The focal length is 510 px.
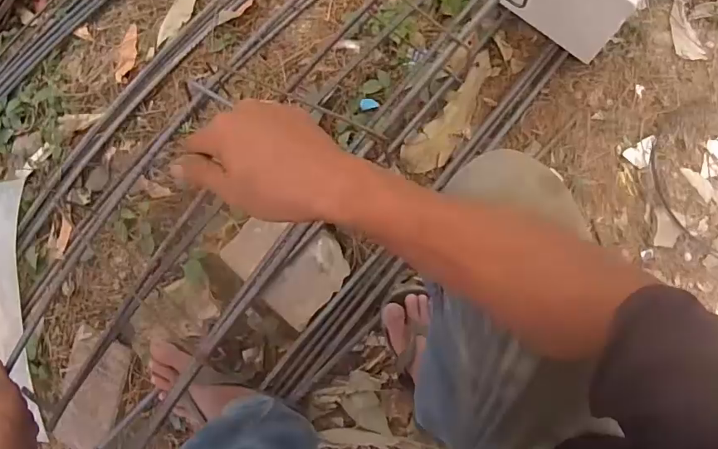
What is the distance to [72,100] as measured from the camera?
790 mm

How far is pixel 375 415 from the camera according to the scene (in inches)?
29.36

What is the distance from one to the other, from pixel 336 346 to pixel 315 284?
95 mm

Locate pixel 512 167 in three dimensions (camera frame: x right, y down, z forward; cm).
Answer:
(12.3, -4.5, 39.8)

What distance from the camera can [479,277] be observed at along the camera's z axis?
34.0 cm

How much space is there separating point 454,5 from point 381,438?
0.728m

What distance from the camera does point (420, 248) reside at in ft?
1.098

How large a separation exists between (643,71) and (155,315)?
95.4 cm

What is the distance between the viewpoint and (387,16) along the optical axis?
0.820 m

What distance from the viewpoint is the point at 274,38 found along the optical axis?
815 millimetres

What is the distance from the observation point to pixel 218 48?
807 millimetres

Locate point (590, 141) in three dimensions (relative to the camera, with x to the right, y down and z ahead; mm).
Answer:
(397, -138, 810)

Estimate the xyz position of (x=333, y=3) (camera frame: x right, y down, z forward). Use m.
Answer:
(-0.057, -0.372, 0.824)

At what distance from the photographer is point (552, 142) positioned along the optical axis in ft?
2.653

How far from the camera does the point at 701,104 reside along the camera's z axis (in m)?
0.823

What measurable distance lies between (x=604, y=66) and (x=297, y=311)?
68.4cm
